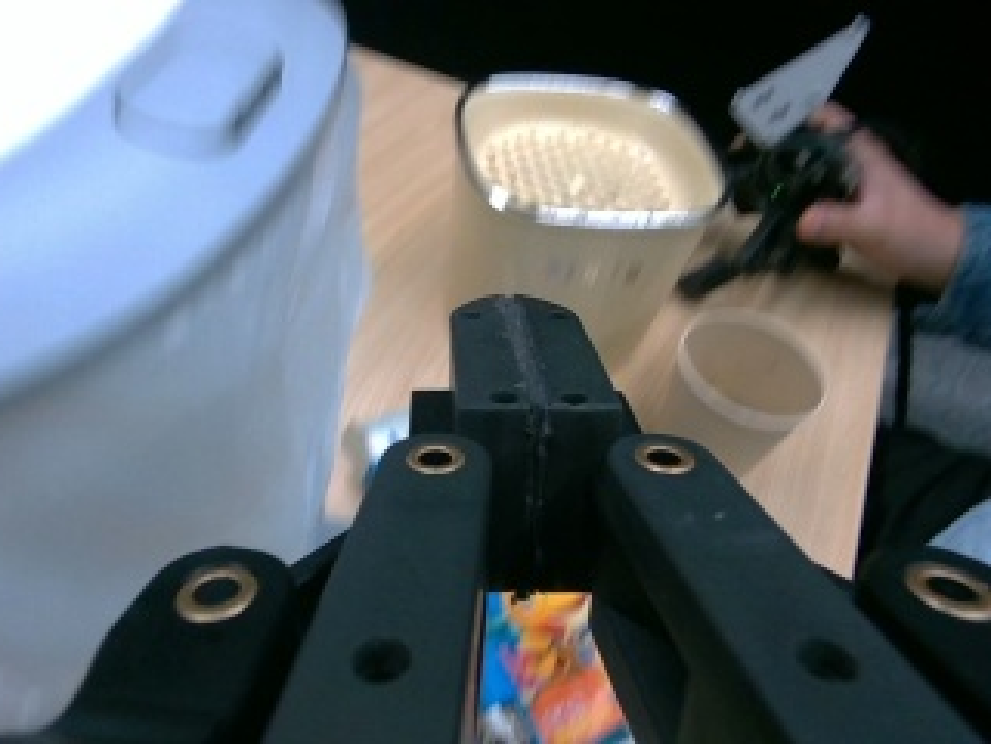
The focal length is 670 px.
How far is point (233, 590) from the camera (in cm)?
6.2
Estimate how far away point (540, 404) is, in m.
0.087
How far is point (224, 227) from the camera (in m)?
0.108
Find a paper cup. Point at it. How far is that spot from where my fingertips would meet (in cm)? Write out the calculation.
Where the fingertips would meet: at (521, 384), depth ≈ 11.2 cm
Paper cup: at (750, 370), depth ≈ 36.9 cm
Ahead = object depth - fingertip depth = 36.9 - 11.2 = 25.7 cm
Right of the fingertips ≈ 14.9 cm
Down from the fingertips ≈ -0.3 cm
Distance = sqrt(ahead^2 + right^2 + down^2) = sqrt(25.7^2 + 14.9^2 + (-0.3)^2) = 29.7 cm
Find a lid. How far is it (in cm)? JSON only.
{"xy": [48, 156], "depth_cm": 10.3}
